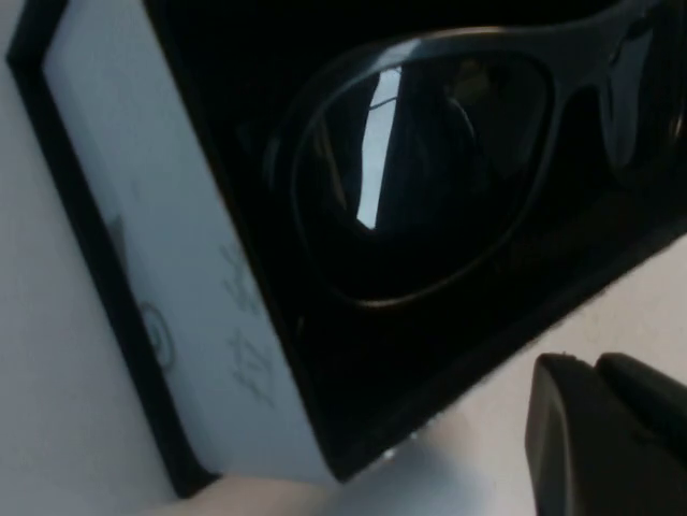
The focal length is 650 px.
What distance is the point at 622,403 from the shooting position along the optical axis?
9.2 cm

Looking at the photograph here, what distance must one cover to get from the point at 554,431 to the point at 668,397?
0.02 metres

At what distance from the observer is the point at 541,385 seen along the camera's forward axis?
106 millimetres

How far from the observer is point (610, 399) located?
9.2cm

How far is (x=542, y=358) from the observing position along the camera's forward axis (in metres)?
0.11

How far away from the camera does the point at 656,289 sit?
15.8 centimetres

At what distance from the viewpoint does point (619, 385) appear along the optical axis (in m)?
0.10

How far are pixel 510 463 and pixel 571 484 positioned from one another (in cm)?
5.4

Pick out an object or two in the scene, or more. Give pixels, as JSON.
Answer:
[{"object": "glasses", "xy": [429, 161]}, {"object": "case", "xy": [130, 270]}]

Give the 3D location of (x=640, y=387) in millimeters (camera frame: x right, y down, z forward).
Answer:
(44, 18, 96)

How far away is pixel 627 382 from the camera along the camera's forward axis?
9.8cm

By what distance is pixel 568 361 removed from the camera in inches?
4.27

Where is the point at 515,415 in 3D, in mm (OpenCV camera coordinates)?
(34, 28, 124)
